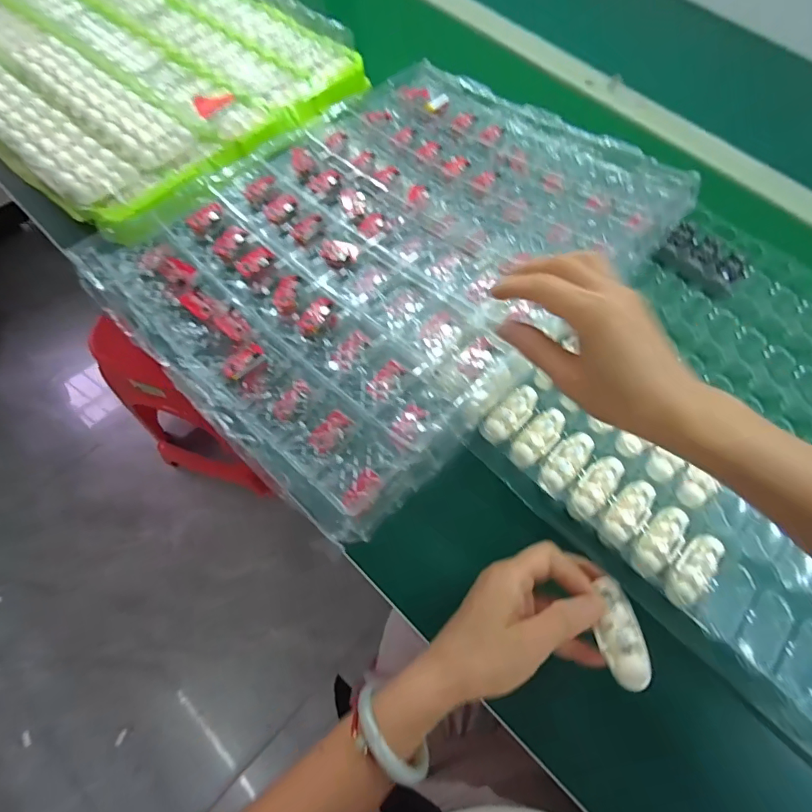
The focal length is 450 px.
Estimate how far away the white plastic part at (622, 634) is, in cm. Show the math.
Opposite edges: (597, 578), (639, 692)
Real span ≈ 7.4 cm
Span in the image = √((639 − 597)² + (692 − 578)²) = 121 px
Distance = focal length × real span / span in the image = 450 × 7.4 / 121 = 27.5 cm
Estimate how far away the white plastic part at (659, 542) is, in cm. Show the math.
Opposite edges: (682, 510), (639, 573)
Real span ≈ 6.1 cm
Span in the image = √((682 − 639)² + (573 − 510)²) = 76 px
Distance = focal length × real span / span in the image = 450 × 6.1 / 76 = 36.1 cm
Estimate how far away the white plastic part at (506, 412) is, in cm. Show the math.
Opposite edges: (485, 439), (536, 391)
Real span ≈ 6.1 cm
Span in the image = √((536 − 485)² + (439 − 391)²) = 70 px
Distance = focal length × real span / span in the image = 450 × 6.1 / 70 = 39.2 cm
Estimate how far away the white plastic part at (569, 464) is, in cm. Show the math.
Opposite edges: (589, 435), (543, 490)
Real span ≈ 6.1 cm
Span in the image = √((589 − 543)² + (490 − 435)²) = 72 px
Distance = focal length × real span / span in the image = 450 × 6.1 / 72 = 38.1 cm
